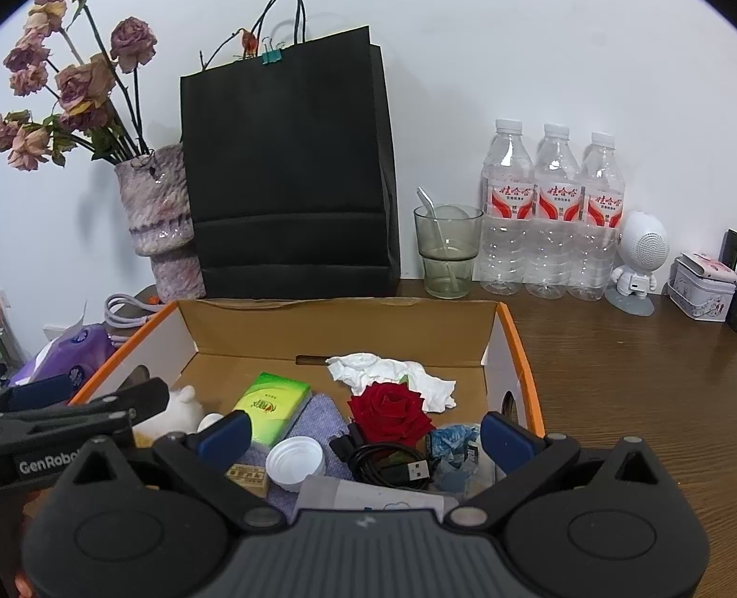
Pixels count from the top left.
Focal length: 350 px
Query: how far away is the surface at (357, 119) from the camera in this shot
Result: 0.324 metres or so.
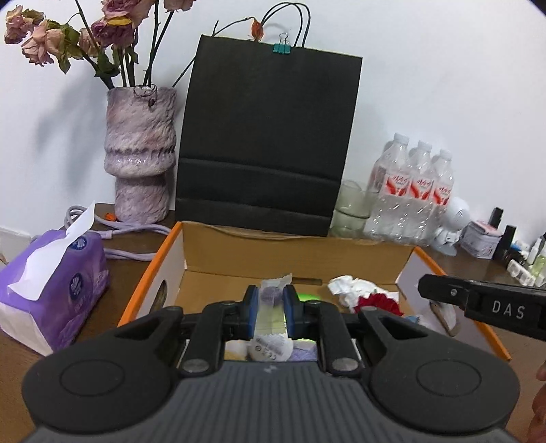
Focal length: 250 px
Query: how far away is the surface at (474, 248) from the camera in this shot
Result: 0.523 metres or so.
